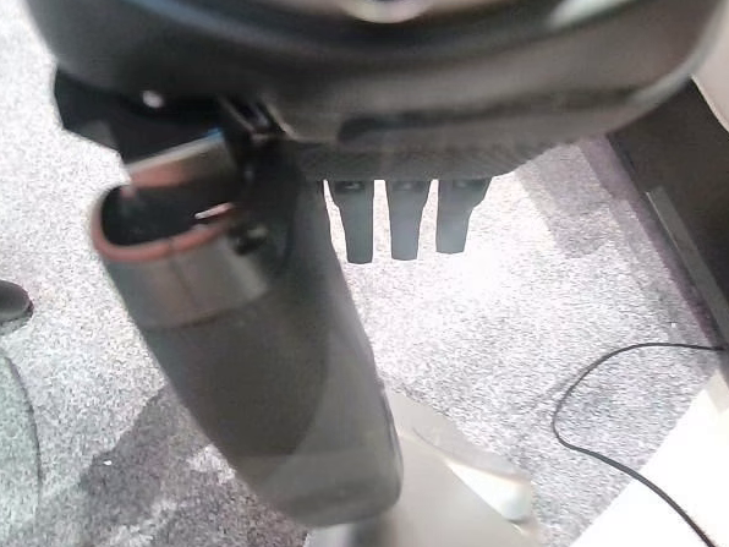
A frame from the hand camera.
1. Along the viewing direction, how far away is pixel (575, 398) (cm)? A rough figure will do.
52 centimetres.
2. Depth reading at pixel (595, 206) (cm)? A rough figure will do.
58 centimetres.
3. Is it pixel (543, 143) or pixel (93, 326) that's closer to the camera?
Pixel (543, 143).
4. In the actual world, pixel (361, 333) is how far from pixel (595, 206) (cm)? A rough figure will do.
64 centimetres.
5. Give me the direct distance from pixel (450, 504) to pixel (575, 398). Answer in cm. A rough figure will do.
51 centimetres.
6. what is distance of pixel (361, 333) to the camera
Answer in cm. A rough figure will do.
8 centimetres.
